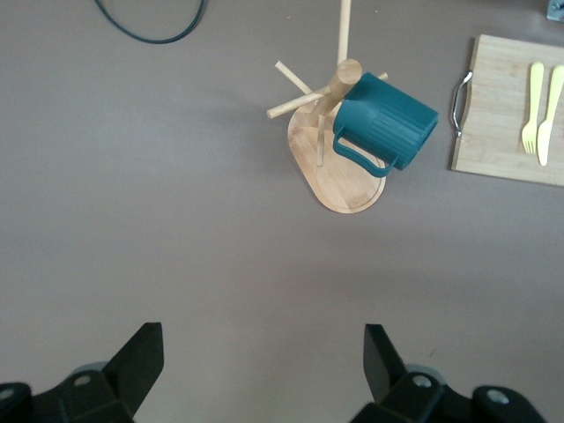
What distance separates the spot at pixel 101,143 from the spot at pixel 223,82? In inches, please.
Around 9.6 inches.

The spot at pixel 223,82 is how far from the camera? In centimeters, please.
Somewhere near 60.5 centimeters.

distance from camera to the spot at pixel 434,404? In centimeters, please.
The spot at pixel 434,404 sits about 9.5 centimeters away.

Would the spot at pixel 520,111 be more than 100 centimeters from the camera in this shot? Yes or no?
No

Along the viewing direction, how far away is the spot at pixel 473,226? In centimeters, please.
64.8 centimeters, roughly.

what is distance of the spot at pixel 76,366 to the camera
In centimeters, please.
About 64.9 centimeters.

